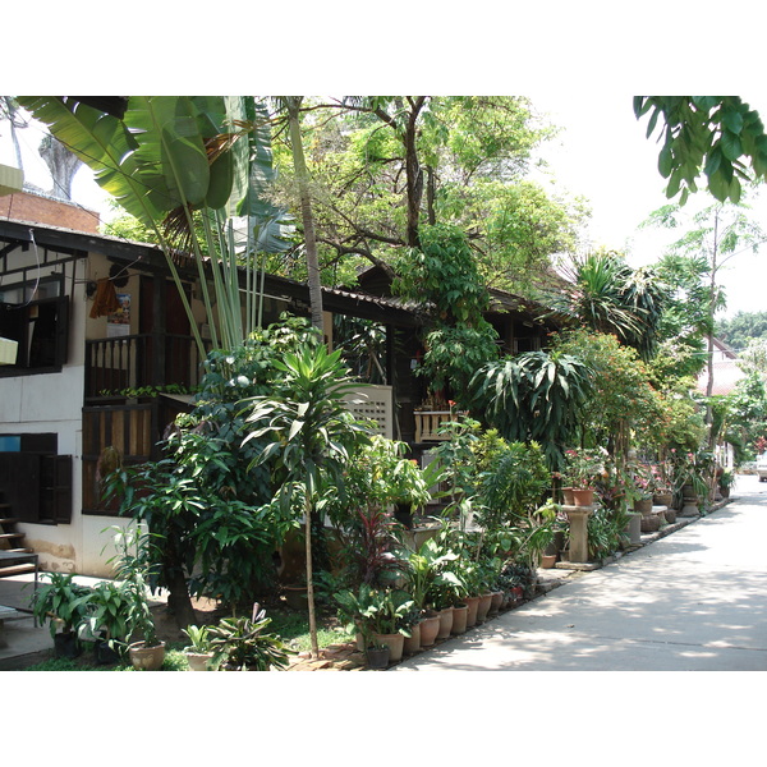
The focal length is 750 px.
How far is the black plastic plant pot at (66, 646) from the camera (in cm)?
593.8
